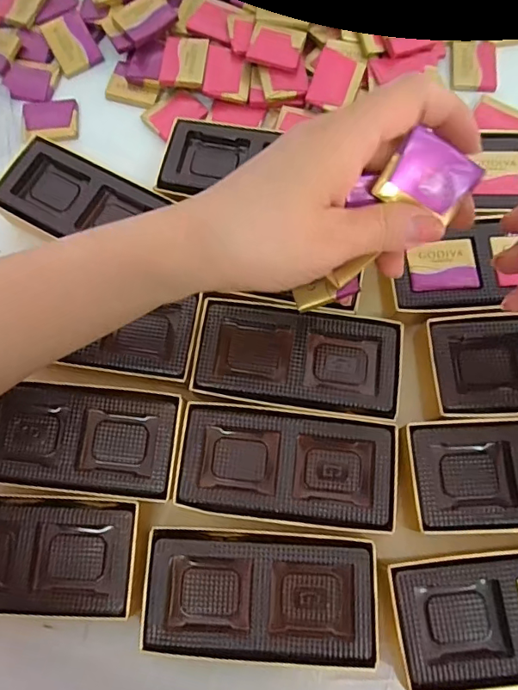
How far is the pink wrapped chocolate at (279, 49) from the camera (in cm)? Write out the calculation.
Opposite edges: (250, 41), (301, 53)
Actual span ~ 3.7 cm
Span in pixels = sqrt((301 - 250)**2 + (53 - 41)**2) = 52 px
Focal length ~ 480 px
Depth = focal length * actual span / span in pixels = 480 * 3.7 / 52 = 34.2 cm
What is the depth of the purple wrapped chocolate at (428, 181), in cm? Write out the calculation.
Opposite edges: (432, 130), (380, 200)
Actual span ~ 3.9 cm
Span in pixels = sqrt((432 - 380)**2 + (200 - 130)**2) = 87 px
Depth = focal length * actual span / span in pixels = 480 * 3.9 / 87 = 21.5 cm
